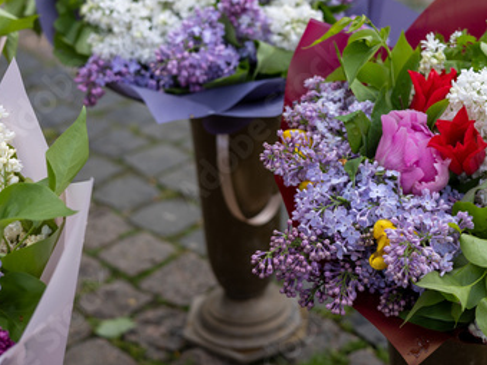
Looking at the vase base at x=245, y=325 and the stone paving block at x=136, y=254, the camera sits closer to the vase base.
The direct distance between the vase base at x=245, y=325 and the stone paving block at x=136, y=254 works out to 30.1 centimeters.
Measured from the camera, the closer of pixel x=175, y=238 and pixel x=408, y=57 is pixel x=408, y=57.
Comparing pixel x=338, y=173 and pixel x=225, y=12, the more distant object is pixel x=225, y=12.
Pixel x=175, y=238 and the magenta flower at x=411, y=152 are 94.2 centimeters apart.
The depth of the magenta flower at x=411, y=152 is 91.0 centimeters.
